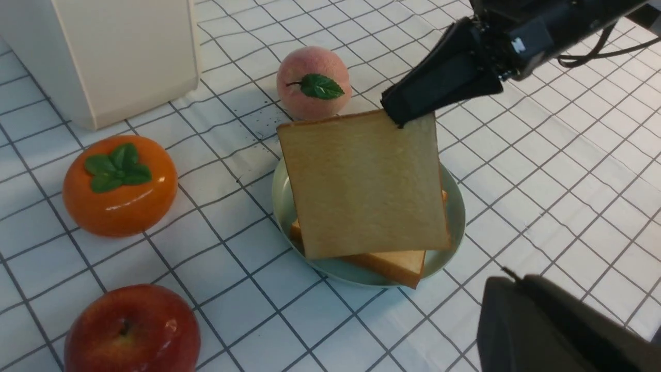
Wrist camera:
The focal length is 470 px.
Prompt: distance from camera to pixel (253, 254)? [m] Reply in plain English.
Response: Approximately 0.395 m.

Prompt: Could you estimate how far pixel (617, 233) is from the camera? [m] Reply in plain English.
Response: Maybe 0.477 m.

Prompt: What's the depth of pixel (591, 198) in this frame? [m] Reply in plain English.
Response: Approximately 0.500 m.

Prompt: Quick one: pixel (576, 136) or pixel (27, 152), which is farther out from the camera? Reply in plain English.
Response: I think pixel (576, 136).

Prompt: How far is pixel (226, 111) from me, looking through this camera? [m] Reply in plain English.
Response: 0.488 m, roughly.

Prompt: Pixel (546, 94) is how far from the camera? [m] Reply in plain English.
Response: 0.604 m or so.

